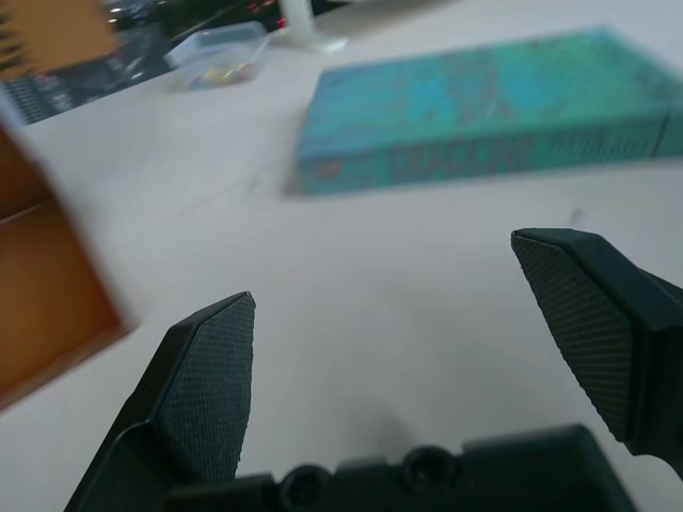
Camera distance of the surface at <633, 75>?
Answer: 27.1 cm.
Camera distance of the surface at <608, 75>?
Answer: 27.7 cm.
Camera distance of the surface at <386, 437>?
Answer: 15.0 cm.
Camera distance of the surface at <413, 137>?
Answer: 26.1 cm.
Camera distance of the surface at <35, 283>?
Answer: 25.7 cm.
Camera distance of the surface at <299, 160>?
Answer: 26.5 cm.
